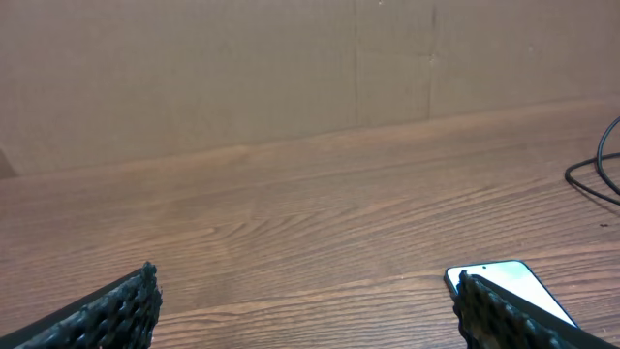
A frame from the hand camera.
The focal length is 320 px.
How far off is the point at (96, 241) from whoever took this picture?
I'd estimate 0.402 m.

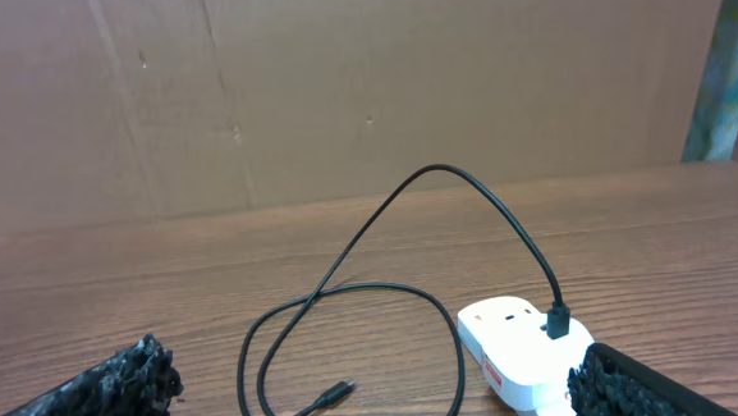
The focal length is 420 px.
How far off is the point at (477, 209) from whoever took this picture?
I'd estimate 0.564 m.

